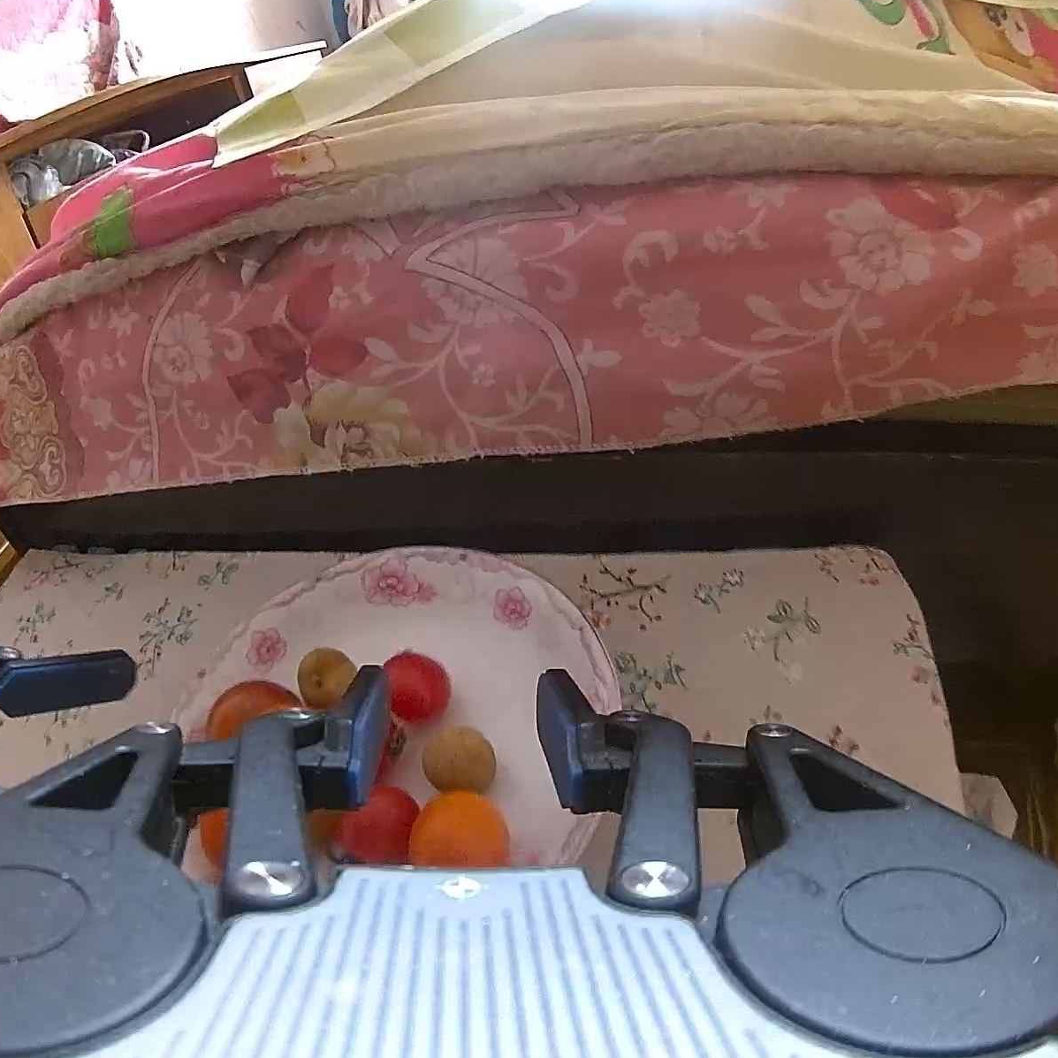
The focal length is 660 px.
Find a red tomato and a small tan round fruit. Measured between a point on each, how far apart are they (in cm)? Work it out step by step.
Red tomato: at (417, 681), depth ≈ 23.8 cm
Small tan round fruit: at (456, 760), depth ≈ 21.2 cm
Difference in the image plane ≈ 2.6 cm
Depth difference = 23.8 - 21.2 = 2.6 cm
Distance = √(difference in the image plane² + depth difference²) = √(2.6² + 2.6²) = 3.7 cm
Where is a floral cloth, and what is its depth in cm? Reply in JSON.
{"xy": [717, 641], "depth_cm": 24.6}
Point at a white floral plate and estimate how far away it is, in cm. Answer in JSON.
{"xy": [476, 612], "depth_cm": 27.2}
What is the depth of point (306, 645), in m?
0.287
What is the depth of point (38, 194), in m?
0.745
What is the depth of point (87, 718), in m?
0.306
